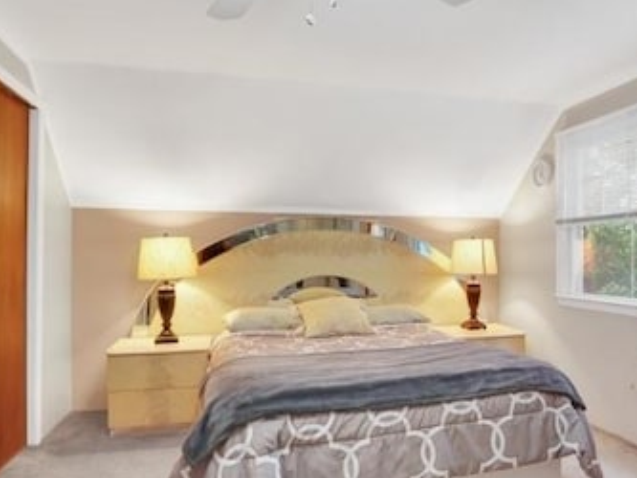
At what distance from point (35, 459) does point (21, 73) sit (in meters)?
2.33

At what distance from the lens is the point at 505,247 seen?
4.70 metres

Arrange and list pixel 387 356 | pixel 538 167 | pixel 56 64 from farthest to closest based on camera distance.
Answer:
pixel 538 167, pixel 56 64, pixel 387 356

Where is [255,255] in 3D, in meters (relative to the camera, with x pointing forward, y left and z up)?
(4.37, 0.51, -0.14)

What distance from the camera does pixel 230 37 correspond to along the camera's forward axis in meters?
2.88

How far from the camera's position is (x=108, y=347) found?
4.16 metres

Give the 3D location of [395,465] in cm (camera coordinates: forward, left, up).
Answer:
(216, -33, -97)

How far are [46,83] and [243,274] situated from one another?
6.31ft

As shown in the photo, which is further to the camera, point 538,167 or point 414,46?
point 538,167

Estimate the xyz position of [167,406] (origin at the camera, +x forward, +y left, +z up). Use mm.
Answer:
(3711, 1051, -1188)

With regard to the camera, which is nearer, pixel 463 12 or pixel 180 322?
pixel 463 12

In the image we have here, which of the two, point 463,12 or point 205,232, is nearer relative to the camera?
point 463,12

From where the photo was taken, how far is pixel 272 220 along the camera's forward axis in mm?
4411

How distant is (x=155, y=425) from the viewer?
3711mm

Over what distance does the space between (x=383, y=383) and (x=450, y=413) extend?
34 cm

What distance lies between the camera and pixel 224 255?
4326mm

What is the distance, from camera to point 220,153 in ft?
13.2

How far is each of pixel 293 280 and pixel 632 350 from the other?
2586 mm

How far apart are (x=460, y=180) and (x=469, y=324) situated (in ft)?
4.12

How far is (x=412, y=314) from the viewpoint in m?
4.27

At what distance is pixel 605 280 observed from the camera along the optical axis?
351 centimetres

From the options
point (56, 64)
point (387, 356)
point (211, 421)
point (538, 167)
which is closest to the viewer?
point (211, 421)

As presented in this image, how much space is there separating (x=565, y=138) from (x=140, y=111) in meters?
3.11
